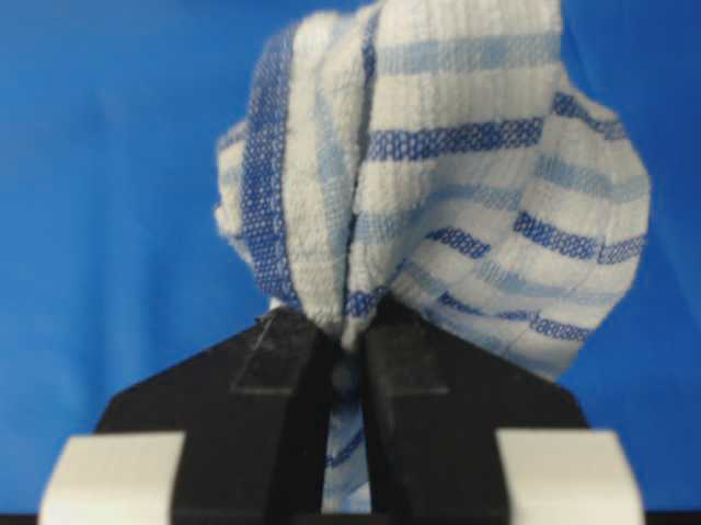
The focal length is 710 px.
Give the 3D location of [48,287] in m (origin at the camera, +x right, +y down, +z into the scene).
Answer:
(-0.153, 0.007, 0.366)

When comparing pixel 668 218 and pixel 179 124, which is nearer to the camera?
pixel 668 218

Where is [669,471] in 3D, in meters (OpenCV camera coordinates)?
(0.134, 0.082, 0.294)

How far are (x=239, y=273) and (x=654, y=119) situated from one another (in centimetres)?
24.0

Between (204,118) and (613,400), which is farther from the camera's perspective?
(204,118)

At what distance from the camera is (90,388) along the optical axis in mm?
335

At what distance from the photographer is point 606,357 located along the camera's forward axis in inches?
12.62

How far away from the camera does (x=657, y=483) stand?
0.957 ft

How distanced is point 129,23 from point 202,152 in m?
0.132

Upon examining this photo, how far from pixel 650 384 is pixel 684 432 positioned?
0.078ft

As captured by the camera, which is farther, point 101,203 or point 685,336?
point 101,203

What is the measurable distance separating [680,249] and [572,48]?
149mm

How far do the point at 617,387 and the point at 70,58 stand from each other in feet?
1.239

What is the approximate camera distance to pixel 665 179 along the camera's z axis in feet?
1.207

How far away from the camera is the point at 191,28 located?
458 mm

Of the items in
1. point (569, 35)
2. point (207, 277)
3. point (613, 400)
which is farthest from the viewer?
point (569, 35)

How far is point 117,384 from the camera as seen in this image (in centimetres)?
33.5

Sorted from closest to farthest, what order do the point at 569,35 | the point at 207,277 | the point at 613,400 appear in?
the point at 613,400
the point at 207,277
the point at 569,35

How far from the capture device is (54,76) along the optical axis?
0.447 meters

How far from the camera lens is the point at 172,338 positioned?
34.5 cm

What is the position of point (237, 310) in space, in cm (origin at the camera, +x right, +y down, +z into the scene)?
(-5.3, 1.8, 34.8)

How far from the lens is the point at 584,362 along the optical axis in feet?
1.050

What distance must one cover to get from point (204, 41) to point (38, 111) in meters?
0.110
